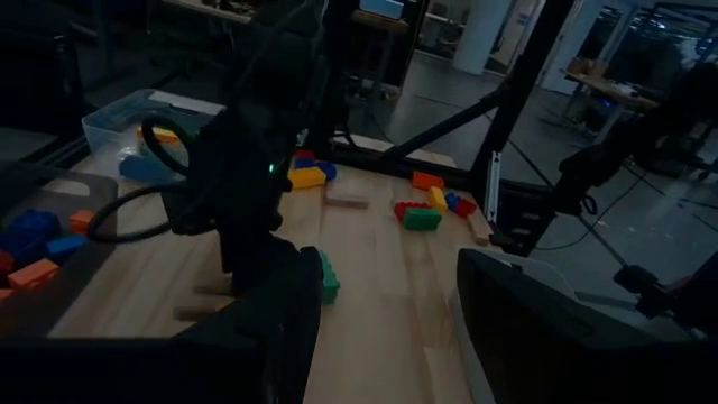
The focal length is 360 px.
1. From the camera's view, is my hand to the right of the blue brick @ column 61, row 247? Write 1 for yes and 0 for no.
1
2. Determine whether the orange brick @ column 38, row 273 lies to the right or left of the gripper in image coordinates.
Left
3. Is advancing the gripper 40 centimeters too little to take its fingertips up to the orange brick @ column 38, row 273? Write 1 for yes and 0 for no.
0
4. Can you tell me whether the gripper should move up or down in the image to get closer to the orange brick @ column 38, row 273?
Down
